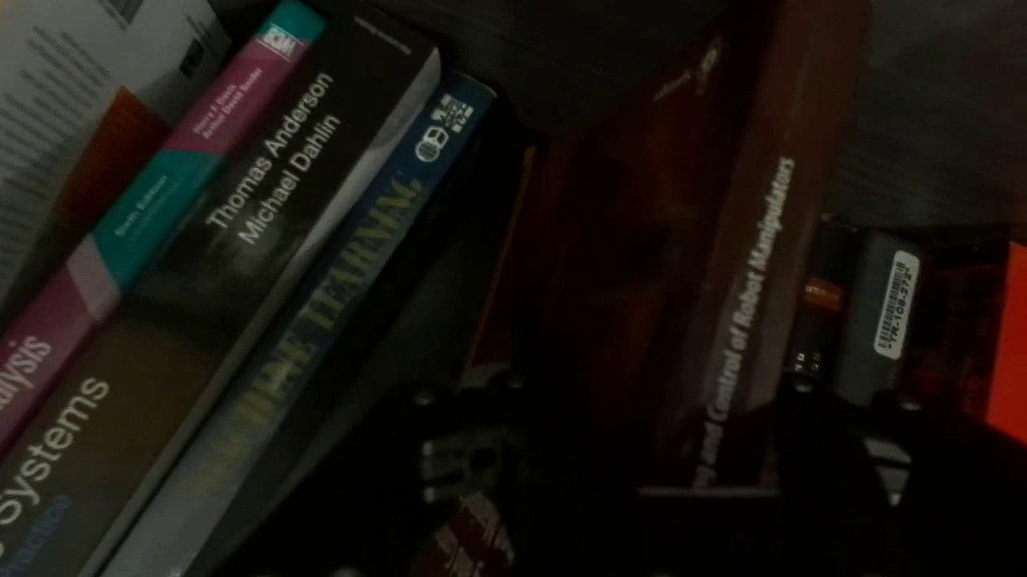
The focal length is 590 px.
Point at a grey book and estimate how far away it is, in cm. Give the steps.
Position in the image: (868, 320)
Opposite edges: (846, 313), (909, 326)
Span in the image = √((909 − 846)² + (326 − 313)²) = 64 px
Real span ≈ 2.8 cm
Distance from the camera = focal length × real span ÷ span in the image = 590 × 2.8 ÷ 64 = 25.8 cm
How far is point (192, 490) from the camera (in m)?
0.186
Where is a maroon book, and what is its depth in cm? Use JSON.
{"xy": [763, 264], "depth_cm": 10.6}
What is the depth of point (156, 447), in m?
0.172
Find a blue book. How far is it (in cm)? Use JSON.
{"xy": [320, 320], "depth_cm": 19.9}
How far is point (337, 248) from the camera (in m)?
0.202
